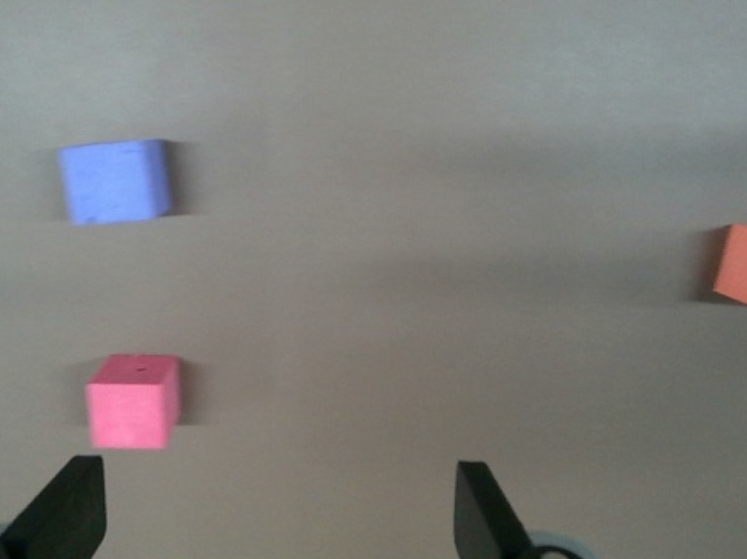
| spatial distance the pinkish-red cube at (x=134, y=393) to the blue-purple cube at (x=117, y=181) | 7 inches. |
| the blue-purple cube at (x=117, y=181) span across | 3 inches. |
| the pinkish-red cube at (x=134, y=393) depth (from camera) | 19 inches. |
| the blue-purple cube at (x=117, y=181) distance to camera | 17 inches. |
